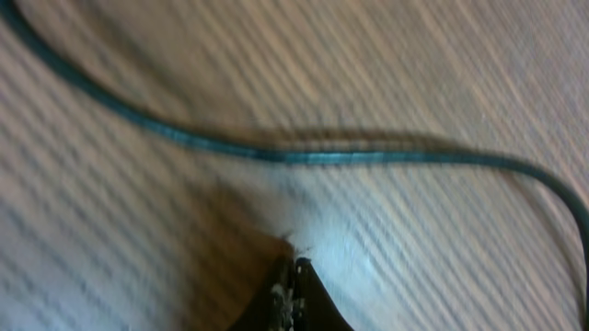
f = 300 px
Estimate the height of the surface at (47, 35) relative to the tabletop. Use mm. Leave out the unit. 0
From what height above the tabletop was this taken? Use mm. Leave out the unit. 100
